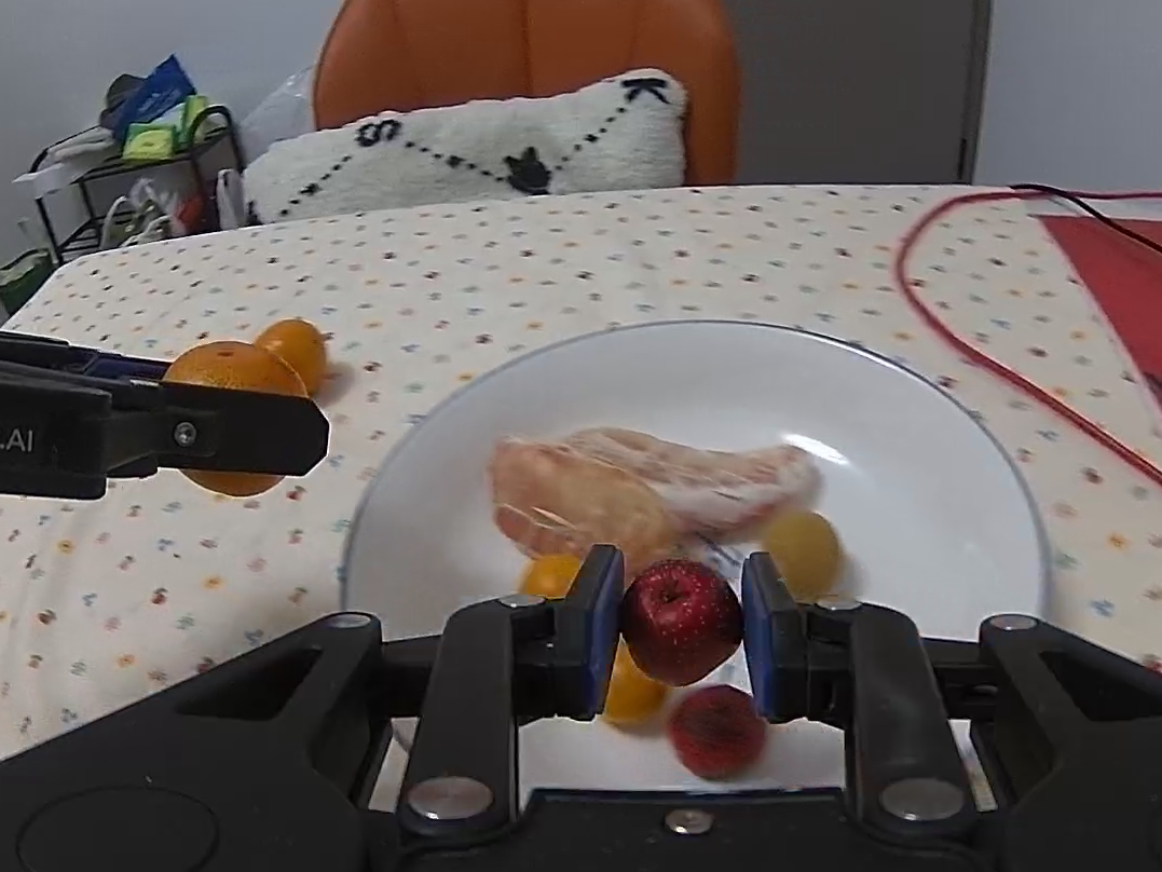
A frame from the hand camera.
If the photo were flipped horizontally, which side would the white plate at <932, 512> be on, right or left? left
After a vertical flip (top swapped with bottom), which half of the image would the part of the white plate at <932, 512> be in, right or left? right
